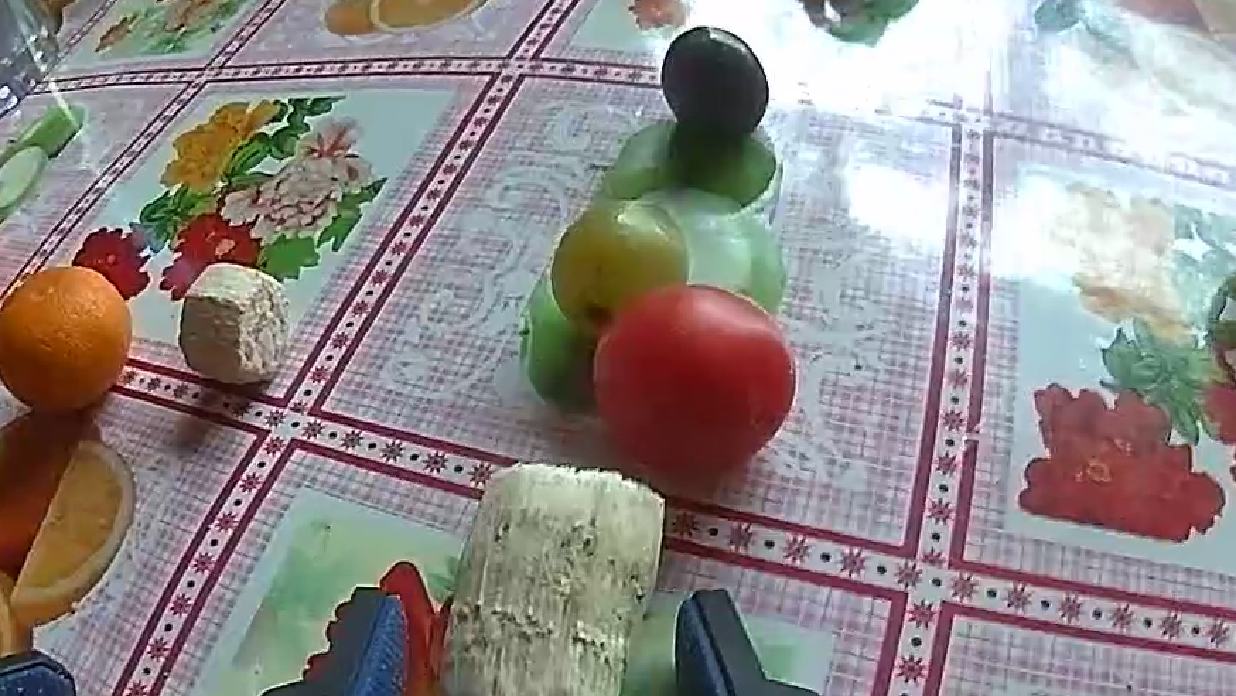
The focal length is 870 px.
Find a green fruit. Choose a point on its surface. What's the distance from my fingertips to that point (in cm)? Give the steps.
Where the fingertips would meet: at (544, 628), depth ≈ 12.9 cm
Green fruit: at (621, 248), depth ≈ 15.5 cm
Ahead = object depth − fingertip depth = 15.5 − 12.9 = 2.6 cm
Right of the fingertips ≈ 1.4 cm
Down from the fingertips ≈ -6.2 cm
Distance = √(ahead² + right² + down²) = √(2.6² + 1.4² + (-6.2)²) = 6.9 cm
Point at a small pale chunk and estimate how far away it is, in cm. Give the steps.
Pixel: (557, 566)
Edges: (459, 572), (638, 623)
Size in pixels = √((638 − 459)² + (623 − 572)²) = 186 px
True size ≈ 2.6 cm
Depth = focal length × true size ÷ size in pixels = 870 × 2.6 ÷ 186 = 12.2 cm
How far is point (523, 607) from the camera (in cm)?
11.3
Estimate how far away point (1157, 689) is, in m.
0.105
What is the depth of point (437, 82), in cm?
23.9
